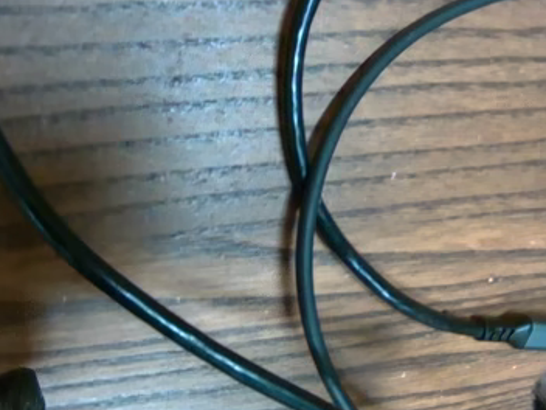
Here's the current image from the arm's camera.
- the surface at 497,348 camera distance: 0.149 meters.
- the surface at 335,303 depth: 0.130 meters.
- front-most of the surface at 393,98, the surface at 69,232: The surface at 69,232.
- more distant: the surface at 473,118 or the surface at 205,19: The surface at 473,118.
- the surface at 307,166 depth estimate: 0.119 meters.
